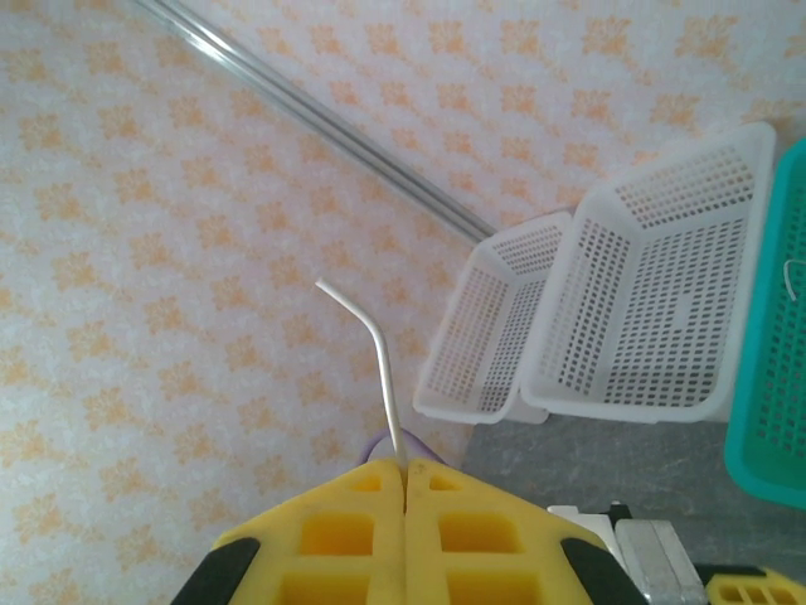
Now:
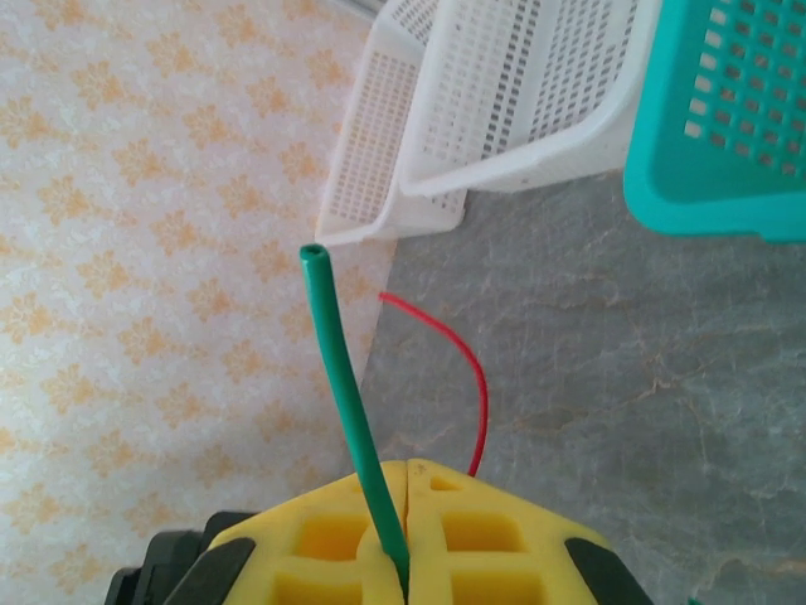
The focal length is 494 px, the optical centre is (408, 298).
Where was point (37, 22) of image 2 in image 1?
[257, 226]
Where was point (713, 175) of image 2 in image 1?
[774, 461]
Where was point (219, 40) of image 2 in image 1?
[369, 248]
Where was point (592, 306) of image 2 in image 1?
[671, 512]
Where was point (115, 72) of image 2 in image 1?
[297, 264]
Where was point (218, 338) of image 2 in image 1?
[326, 480]
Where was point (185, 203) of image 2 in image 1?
[324, 365]
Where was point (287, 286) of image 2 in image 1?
[385, 442]
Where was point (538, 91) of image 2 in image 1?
[618, 339]
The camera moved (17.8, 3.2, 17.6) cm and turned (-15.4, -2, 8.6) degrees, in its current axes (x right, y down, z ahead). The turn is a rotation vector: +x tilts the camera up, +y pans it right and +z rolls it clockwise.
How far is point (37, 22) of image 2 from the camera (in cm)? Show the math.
In image 1: (257, 226)
Lens distortion: small
With the camera's turn undone = (257, 226) rotated by (15.4, 2, -8.6) degrees = (245, 108)
Shift in x = 245 - 37 = 208 px
Pixels from centre = 245 - 408 = -163 px
Depth = (focal length · move right - pixels from centre · move ahead) / shift = (494 · 17.8 - (-163) · 17.6) / 208 = (8793.2 - (-2868.8)) / 208 = 11662 / 208 = 56.1 cm
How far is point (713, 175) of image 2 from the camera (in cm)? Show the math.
In image 1: (774, 461)
Lens distortion: small
With the camera's turn undone = (774, 461) rotated by (15.4, 2, -8.6) degrees = (798, 269)
Shift in y = 269 - 175 = 94 px
Pixels from centre = 269 - 298 = -29 px
Depth = (focal length · move down - pixels from centre · move ahead) / shift = (494 · 3.2 - (-29) · 17.6) / 94 = (1580.8 - (-510.4)) / 94 = 2091.2 / 94 = 22.2 cm
